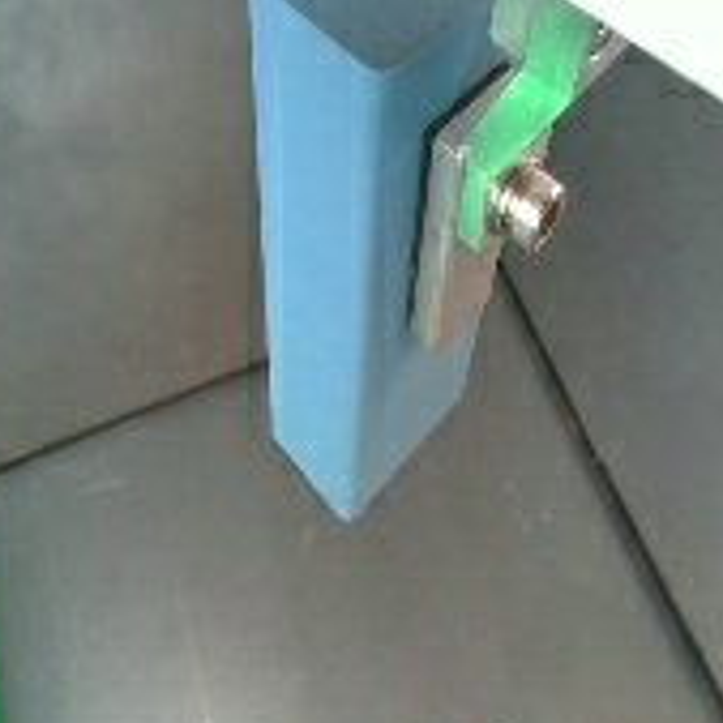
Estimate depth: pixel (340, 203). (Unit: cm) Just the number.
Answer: 13.6
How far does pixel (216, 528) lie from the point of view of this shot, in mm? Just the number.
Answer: 380
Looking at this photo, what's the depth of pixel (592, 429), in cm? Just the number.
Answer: 40.9
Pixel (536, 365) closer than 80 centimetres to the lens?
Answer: Yep.
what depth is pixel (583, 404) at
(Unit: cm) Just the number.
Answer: 41.4
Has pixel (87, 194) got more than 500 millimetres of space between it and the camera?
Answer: Nope.
